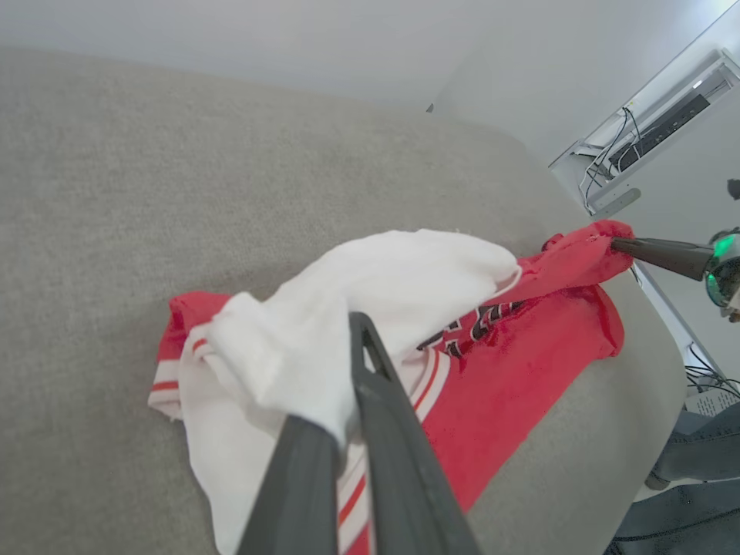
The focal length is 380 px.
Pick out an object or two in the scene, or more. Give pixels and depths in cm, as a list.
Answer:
- garment (520, 369): 30.5 cm

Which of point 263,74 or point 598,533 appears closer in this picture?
point 598,533

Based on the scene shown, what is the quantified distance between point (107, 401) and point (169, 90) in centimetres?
24.8

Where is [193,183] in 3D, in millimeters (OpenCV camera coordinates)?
(-118, -64, 248)

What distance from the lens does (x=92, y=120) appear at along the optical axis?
24.1cm

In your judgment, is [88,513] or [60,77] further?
[60,77]

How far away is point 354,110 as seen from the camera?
40.7 centimetres

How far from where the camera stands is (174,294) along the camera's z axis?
0.662 ft

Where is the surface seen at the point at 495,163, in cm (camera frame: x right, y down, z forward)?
(16.3, -14.9, 50.3)

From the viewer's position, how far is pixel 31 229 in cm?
18.4

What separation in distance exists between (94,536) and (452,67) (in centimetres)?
75.1

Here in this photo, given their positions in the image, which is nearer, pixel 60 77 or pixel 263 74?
pixel 60 77

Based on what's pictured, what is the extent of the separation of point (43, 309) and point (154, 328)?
0.163 ft

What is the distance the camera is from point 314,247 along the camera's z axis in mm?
266

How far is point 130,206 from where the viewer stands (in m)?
0.217

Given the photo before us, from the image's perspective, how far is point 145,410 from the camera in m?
0.169

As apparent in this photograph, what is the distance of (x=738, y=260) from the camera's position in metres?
0.326

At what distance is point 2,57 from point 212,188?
0.589 feet
